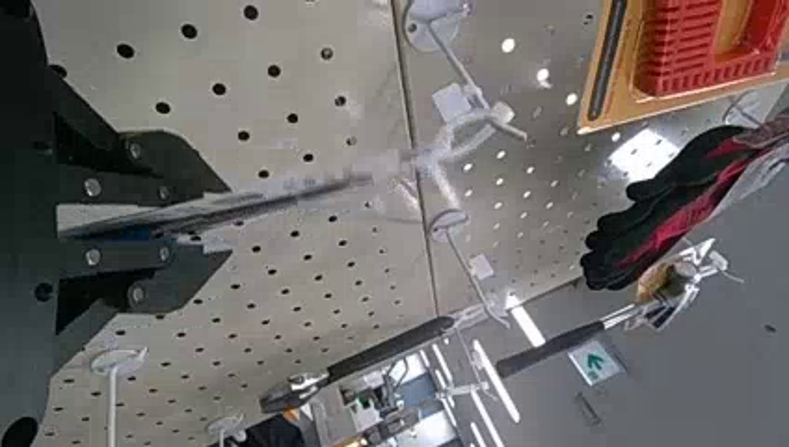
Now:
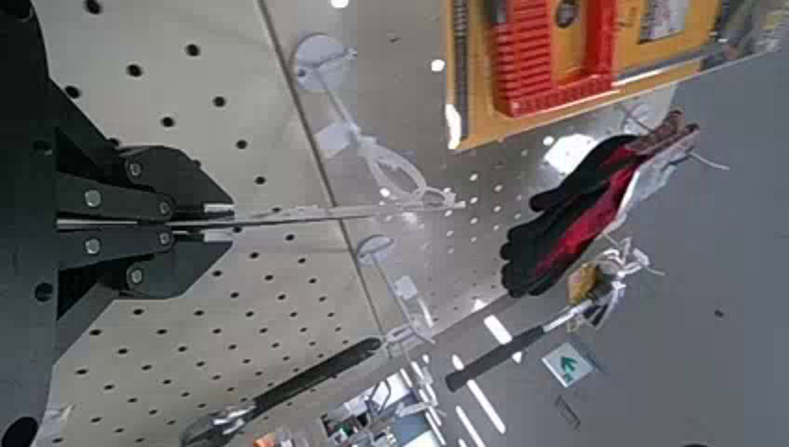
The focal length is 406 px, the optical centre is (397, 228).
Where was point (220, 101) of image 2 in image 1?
[328, 53]
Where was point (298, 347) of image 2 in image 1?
[357, 316]
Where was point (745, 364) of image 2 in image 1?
out of view
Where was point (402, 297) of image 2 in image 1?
[477, 276]
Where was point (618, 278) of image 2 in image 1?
[693, 281]
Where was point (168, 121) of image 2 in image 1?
[275, 71]
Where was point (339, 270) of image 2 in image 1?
[409, 243]
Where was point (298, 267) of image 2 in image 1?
[371, 235]
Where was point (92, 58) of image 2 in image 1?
out of view
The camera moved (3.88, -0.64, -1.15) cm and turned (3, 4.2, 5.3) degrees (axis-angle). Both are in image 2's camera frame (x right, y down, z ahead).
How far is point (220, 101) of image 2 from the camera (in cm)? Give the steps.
Match in image 1: (328, 53)
Lens distortion: small
Corrected for the turn = (328, 53) rotated by (-3, -4.2, -5.3) degrees = (284, 83)
Disparity in x = 284 − 220 = 64 px
Pixels from centre = 284 − 397 = -113 px
Depth = (focal length × move right − pixels from centre × move ahead) ÷ disparity = (406 × 3.88 − (-113) × (-1.15)) ÷ 64 = (1575.28 − 129.95) ÷ 64 = 1445.33 ÷ 64 = 22.6 cm
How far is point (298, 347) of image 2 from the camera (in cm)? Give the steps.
Match in image 1: (357, 316)
Lens distortion: small
Corrected for the turn = (357, 316) rotated by (-3, -4.2, -5.3) degrees = (336, 344)
Disparity in x = 336 − 298 = 38 px
Pixels from centre = 336 − 397 = -61 px
Depth = (focal length × move right − pixels from centre × move ahead) ÷ disparity = (406 × 3.88 − (-61) × (-1.15)) ÷ 38 = (1575.28 − 70.15) ÷ 38 = 1505.13 ÷ 38 = 39.6 cm
